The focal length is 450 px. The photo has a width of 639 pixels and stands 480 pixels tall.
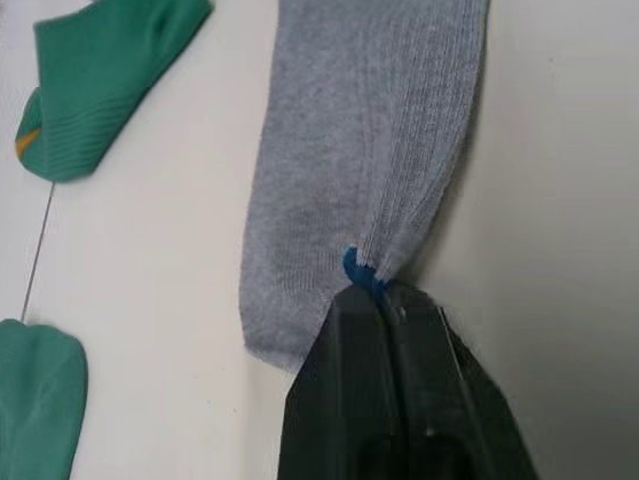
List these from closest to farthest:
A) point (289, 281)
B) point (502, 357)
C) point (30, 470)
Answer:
1. point (502, 357)
2. point (289, 281)
3. point (30, 470)

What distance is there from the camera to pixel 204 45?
0.682 feet

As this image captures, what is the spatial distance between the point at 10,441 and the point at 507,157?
256 mm

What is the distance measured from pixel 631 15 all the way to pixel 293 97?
85 millimetres

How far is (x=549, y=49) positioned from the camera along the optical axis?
96mm

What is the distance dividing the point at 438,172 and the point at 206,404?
10.3cm

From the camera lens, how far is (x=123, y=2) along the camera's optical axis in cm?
21.6

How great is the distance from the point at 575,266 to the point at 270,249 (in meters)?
0.07

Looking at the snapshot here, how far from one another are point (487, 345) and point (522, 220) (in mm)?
26

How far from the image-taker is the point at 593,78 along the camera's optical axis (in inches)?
3.56

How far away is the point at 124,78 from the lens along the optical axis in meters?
0.22

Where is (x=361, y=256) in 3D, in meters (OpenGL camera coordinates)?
(0.009, -0.004, -0.097)

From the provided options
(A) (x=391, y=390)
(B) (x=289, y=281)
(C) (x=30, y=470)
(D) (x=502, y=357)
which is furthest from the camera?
(C) (x=30, y=470)

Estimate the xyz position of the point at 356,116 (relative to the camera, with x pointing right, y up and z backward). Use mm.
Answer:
(10, 32, -117)

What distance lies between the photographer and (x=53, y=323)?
0.24 m

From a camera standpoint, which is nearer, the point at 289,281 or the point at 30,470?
the point at 289,281

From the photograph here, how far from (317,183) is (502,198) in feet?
0.15

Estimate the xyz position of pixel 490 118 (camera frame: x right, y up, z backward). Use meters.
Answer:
(0.037, 0.026, -0.098)

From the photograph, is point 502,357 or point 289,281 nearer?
point 502,357

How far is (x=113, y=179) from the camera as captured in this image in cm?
23.2

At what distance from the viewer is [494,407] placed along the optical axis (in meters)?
0.06

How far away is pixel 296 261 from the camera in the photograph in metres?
0.12
